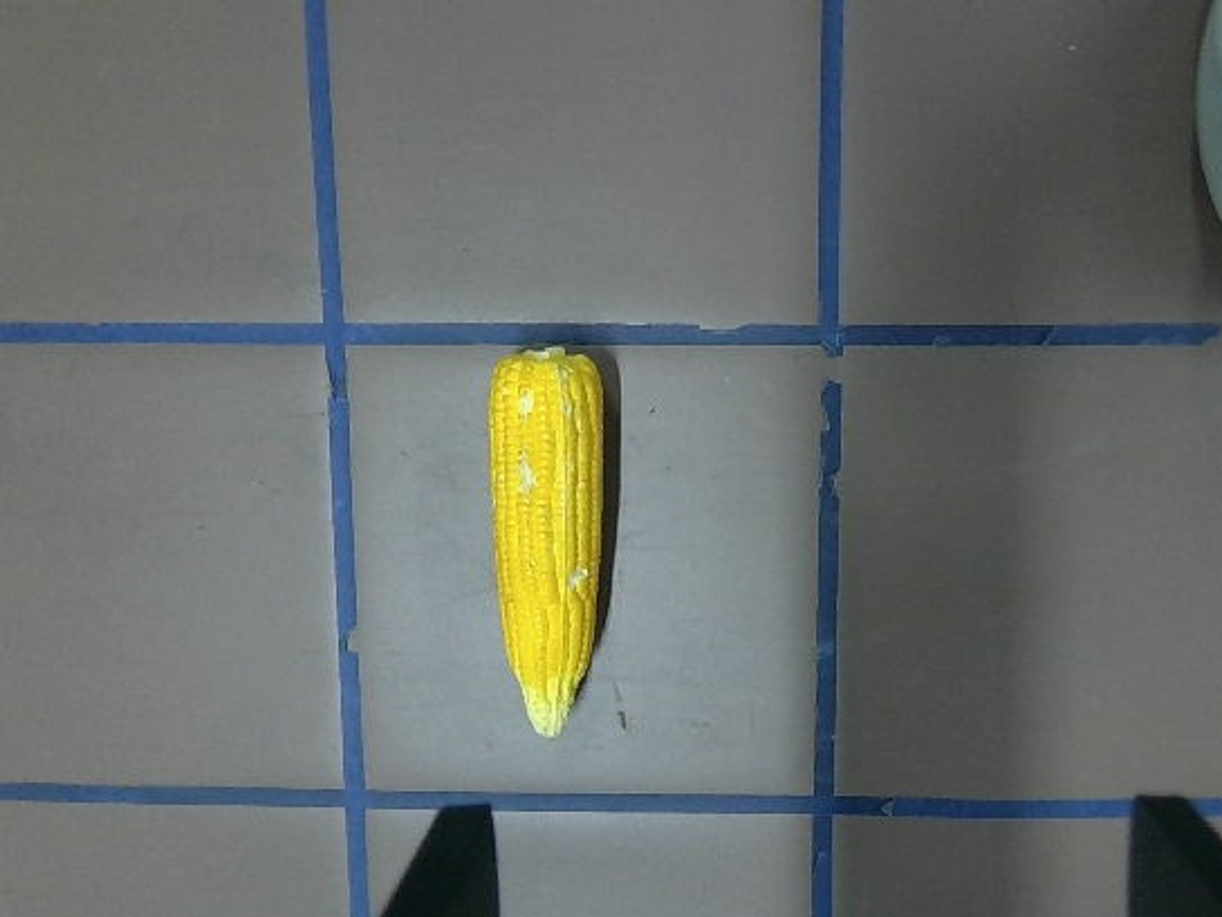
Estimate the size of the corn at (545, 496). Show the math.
Physical size ≈ 18.4 cm
Opposite edges: (545, 350), (545, 736)
Size in pixels = 736 - 350 = 386 px
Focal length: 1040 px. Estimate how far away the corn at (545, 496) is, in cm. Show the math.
Distance = focal length * physical size / size in pixels = 1040 * 18.4 / 386 = 49.6 cm
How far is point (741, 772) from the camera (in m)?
0.525
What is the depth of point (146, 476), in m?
0.509
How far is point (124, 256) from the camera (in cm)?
49.4
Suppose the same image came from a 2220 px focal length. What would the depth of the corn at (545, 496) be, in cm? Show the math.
Distance = focal length * physical size / size in pixels = 2220 * 18.4 / 386 = 105.8 cm
